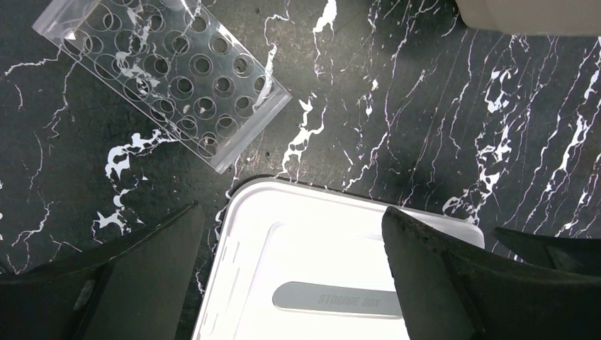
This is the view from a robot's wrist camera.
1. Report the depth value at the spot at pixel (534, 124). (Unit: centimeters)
About 31.8 centimeters.
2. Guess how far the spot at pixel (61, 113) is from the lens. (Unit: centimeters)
About 21.1 centimeters.
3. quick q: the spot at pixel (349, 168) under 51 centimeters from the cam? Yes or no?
Yes.
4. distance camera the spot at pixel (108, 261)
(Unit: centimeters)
About 7.9 centimeters.
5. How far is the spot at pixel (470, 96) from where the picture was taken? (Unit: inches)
About 11.3 inches.
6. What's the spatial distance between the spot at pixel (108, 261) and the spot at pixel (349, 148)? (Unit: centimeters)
About 22.3 centimeters.
